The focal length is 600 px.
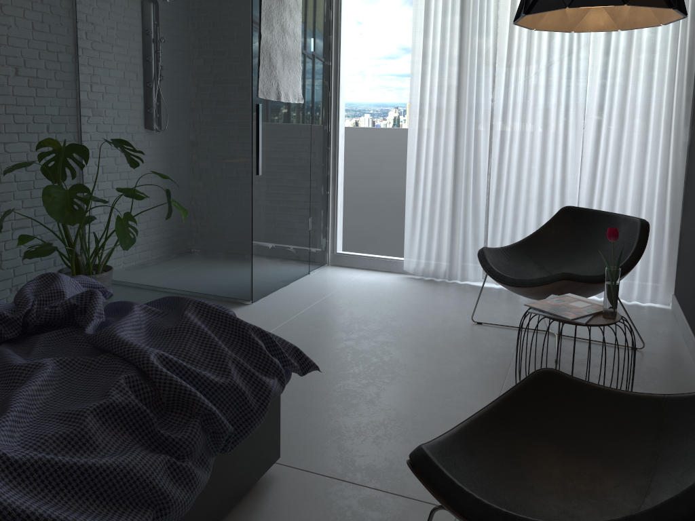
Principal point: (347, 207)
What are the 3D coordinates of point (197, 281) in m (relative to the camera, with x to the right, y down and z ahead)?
(-0.99, 0.49, 3.99)

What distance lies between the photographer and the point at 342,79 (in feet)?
15.6

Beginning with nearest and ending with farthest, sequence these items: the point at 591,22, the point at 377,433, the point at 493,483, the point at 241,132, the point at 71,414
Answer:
the point at 71,414 < the point at 493,483 < the point at 377,433 < the point at 591,22 < the point at 241,132

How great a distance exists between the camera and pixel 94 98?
4125 mm

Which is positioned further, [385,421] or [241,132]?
[241,132]

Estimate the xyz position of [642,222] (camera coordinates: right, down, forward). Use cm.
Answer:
(157, 8, 319)

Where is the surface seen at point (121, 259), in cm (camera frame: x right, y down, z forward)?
(-159, 37, 421)

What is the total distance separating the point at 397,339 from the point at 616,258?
4.19 feet

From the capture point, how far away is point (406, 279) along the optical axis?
4.52 m

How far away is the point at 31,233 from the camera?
3913mm

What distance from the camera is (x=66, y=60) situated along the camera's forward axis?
4071 mm

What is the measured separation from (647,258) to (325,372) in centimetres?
240

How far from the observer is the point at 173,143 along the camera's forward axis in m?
3.92

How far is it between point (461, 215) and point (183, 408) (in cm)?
330

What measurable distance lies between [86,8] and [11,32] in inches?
21.7

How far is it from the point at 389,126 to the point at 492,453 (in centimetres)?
335

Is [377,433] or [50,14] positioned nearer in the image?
[377,433]

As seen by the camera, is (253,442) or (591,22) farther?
(591,22)

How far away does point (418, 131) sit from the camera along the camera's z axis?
4392 mm

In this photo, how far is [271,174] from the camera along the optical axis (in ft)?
12.9

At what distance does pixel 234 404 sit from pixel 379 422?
39.8 inches

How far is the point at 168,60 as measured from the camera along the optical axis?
3.86m

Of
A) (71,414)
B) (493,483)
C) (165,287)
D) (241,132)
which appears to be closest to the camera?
(71,414)
